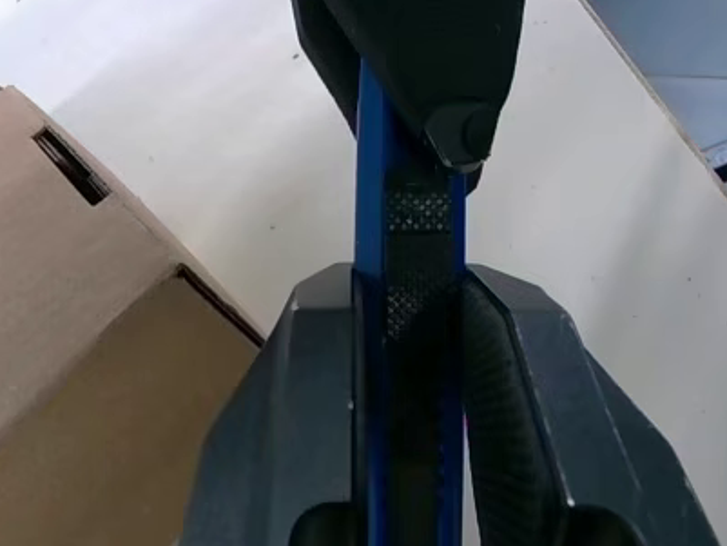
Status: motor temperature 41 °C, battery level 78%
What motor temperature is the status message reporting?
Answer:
41 °C
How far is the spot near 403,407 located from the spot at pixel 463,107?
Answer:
I get 0.040m.
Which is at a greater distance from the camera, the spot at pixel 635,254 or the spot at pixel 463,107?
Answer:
The spot at pixel 635,254 is the farther one.
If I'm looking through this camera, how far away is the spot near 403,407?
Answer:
The depth is 0.093m.
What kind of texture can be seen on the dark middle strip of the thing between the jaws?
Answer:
It has patches of small raised dots in a grid-like pattern.
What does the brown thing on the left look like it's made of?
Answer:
Cardboard
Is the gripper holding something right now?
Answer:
Yes, it is.
